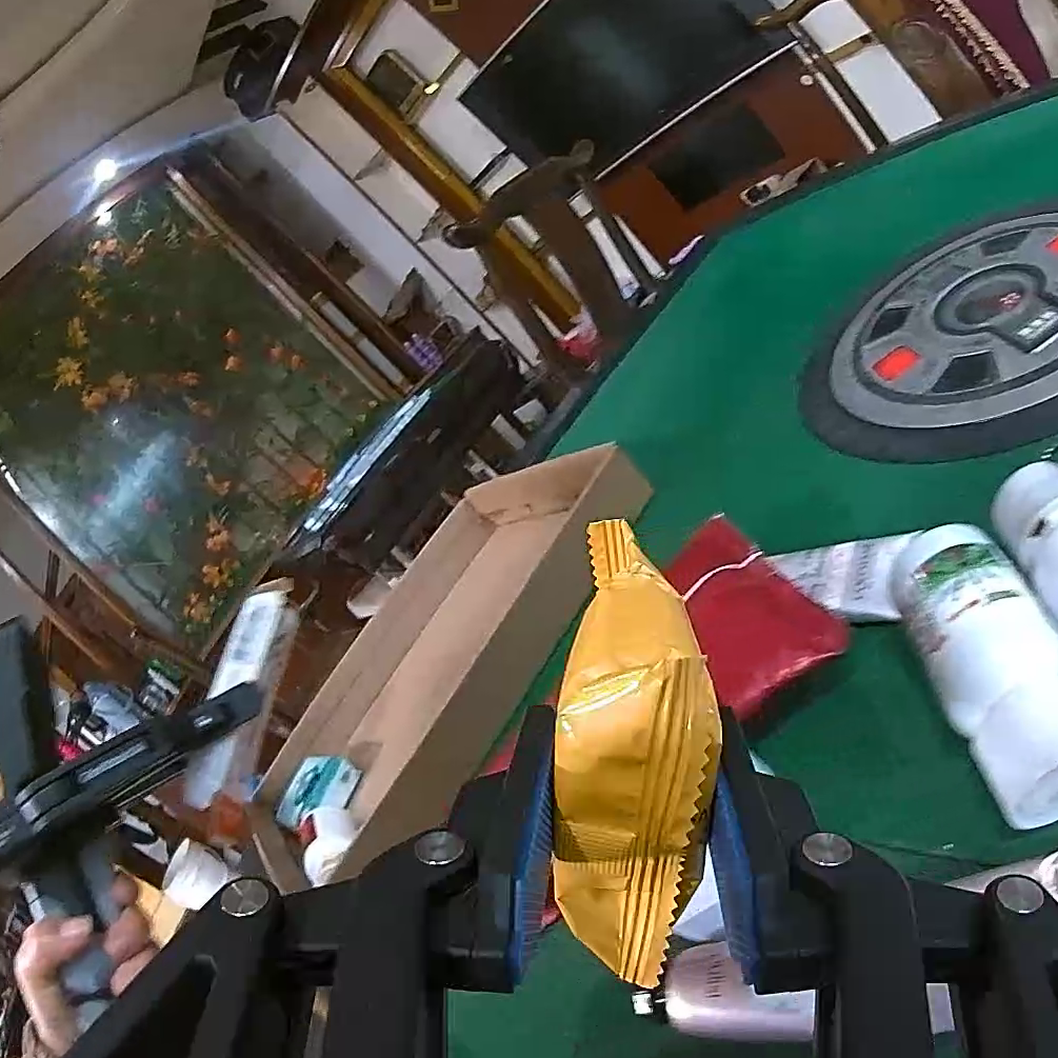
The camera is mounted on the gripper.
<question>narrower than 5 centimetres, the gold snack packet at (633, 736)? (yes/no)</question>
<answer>Yes</answer>
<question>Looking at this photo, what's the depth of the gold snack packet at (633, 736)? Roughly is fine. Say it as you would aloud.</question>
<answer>Nine centimetres</answer>
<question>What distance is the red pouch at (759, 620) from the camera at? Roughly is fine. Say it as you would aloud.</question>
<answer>Twenty centimetres</answer>
